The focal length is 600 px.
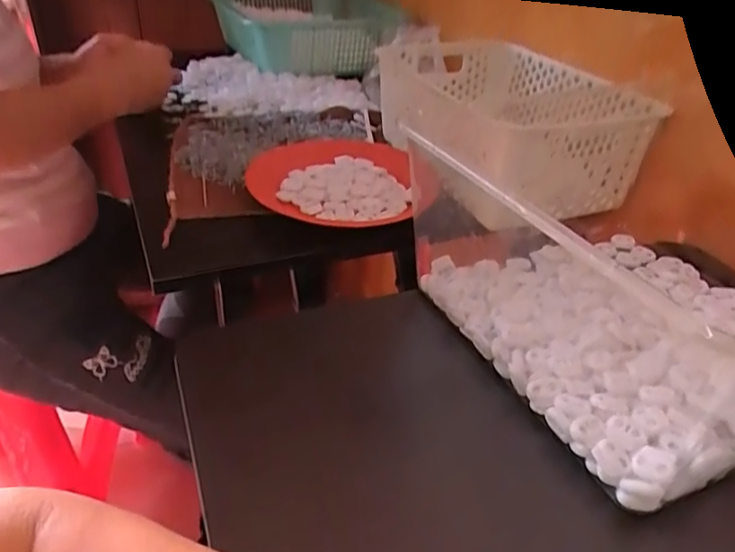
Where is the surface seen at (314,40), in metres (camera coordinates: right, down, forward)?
(-0.092, -0.410, 1.044)

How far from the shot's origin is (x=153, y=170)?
2.722 ft

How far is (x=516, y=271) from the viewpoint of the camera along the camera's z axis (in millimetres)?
528

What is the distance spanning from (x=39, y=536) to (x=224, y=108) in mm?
726

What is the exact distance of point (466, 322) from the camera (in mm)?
454

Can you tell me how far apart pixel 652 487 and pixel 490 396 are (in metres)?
0.119

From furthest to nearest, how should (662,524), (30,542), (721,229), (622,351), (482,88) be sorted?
(482,88), (721,229), (622,351), (662,524), (30,542)

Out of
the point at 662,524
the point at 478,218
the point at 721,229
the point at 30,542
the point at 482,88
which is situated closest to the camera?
the point at 30,542

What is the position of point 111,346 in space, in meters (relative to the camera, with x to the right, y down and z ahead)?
(-0.331, 0.091, 0.773)

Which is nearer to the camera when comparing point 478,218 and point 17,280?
point 478,218

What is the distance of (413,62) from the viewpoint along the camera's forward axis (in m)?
0.827

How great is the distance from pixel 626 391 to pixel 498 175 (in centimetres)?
27.0

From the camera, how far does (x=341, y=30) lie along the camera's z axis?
108.6 centimetres

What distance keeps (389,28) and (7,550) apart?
102.1 cm

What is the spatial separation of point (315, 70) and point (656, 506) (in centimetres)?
94.6

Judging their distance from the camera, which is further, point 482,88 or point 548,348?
point 482,88

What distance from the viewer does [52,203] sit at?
31.96 inches

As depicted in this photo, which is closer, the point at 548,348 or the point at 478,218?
the point at 548,348

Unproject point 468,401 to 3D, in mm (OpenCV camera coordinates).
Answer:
(71, 88, 421)

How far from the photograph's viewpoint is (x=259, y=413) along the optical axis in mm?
463

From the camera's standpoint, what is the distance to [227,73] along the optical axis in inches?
43.60

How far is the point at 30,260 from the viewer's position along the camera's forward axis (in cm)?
74.4

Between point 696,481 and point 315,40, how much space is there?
0.930 metres
